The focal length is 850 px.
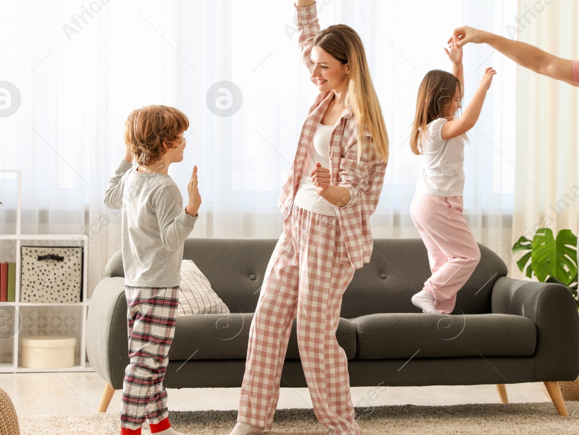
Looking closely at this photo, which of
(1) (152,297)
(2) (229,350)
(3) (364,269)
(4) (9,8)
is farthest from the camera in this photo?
(4) (9,8)

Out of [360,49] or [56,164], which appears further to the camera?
[56,164]

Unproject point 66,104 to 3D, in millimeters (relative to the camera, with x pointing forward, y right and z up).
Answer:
(4764, -1228, 623)

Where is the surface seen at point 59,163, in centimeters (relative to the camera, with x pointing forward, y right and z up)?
(476, -127, 30)

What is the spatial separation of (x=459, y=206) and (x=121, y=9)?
233 cm

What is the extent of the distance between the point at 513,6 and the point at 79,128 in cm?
273

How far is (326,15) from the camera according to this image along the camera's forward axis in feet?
16.5

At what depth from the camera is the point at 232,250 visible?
148 inches

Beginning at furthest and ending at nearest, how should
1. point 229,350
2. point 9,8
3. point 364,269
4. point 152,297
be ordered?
point 9,8 → point 364,269 → point 229,350 → point 152,297

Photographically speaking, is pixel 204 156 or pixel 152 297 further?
pixel 204 156

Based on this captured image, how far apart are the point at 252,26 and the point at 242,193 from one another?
0.97m

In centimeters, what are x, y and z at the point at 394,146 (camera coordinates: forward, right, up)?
(506, 63, 43)

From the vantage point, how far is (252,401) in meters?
2.82

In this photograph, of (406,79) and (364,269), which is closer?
(364,269)

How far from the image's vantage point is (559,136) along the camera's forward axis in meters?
5.30

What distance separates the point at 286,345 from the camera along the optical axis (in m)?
2.86

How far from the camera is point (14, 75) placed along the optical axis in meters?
4.71

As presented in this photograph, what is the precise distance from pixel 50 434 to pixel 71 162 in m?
2.18

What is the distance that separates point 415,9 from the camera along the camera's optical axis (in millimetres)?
5135

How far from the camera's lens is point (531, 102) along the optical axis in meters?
5.24

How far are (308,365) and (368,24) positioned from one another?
2816 millimetres

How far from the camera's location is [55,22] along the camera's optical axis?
4.75 meters

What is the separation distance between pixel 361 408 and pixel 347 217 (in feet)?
3.38
